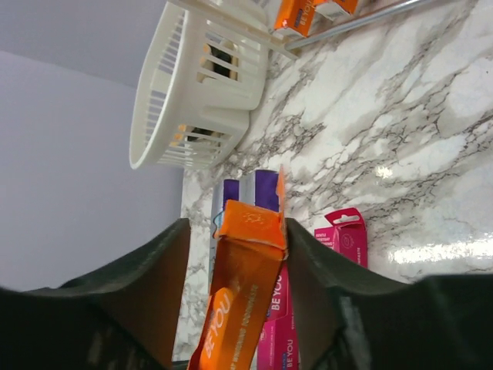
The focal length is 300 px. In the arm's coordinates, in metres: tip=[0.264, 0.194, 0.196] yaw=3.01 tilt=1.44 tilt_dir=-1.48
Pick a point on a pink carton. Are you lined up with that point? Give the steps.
Pink carton: pixel (347, 235)
Spot straight below the gripper: (443, 260)
Error right in the picture ≈ -0.067 m
Error up in the picture ≈ 0.034 m
Picture right, in the arm's axes = (cos(yaw), sin(yaw)) = (cos(3.01), sin(3.01)) = (-0.991, 0.131)
Picture up, in the arm's axes = (-sin(yaw), cos(yaw)) = (-0.131, -0.991)
Move = error right * picture right + error up * picture up = -0.067 * (-0.991, 0.131) + 0.034 * (-0.131, -0.991) = (0.062, -0.042) m
Goal = tip + move = (0.264, 0.194) + (0.062, -0.042) = (0.326, 0.152) m
Length of the move = sqrt(0.062^2 + (-0.042)^2) = 0.075 m
Lined up (within 0.02 m)? 0.075 >= 0.02, so no
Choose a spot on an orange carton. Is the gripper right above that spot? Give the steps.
Orange carton: pixel (295, 15)
Spot straight below the gripper: (443, 260)
Error right in the picture ≈ -0.056 m
Error up in the picture ≈ 0.305 m
Picture right, in the arm's axes = (cos(yaw), sin(yaw)) = (cos(3.01), sin(3.01)) = (-0.991, 0.131)
Picture up, in the arm's axes = (-sin(yaw), cos(yaw)) = (-0.131, -0.991)
Move = error right * picture right + error up * picture up = -0.056 * (-0.991, 0.131) + 0.305 * (-0.131, -0.991) = (0.016, -0.310) m
Goal = tip + move = (0.264, 0.194) + (0.016, -0.310) = (0.280, -0.116) m
Length of the move = sqrt(0.016^2 + (-0.310)^2) = 0.310 m
Lined up (within 0.02 m)? 0.310 >= 0.02, so no
